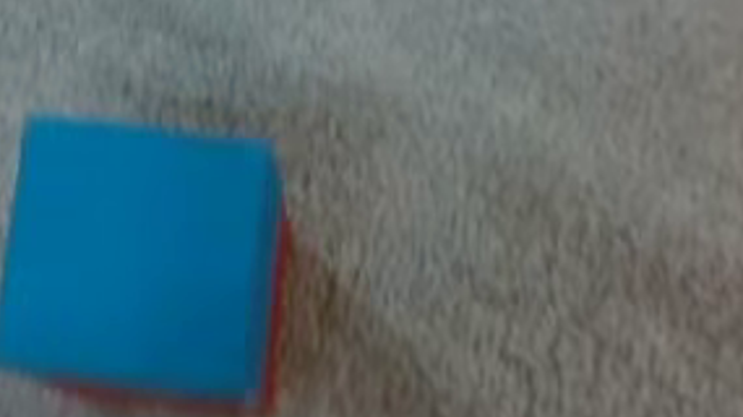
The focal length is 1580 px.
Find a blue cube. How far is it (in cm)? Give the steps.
Location: (139, 259)
Endpoints: (129, 395), (163, 128)
Size in the image = √((163 - 129)² + (395 - 128)²) = 269 px
Real size ≈ 4.2 cm
Distance = focal length × real size / size in the image = 1580 × 4.2 / 269 = 24.7 cm
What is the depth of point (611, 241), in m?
0.32
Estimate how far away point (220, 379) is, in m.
0.24
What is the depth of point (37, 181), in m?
0.25
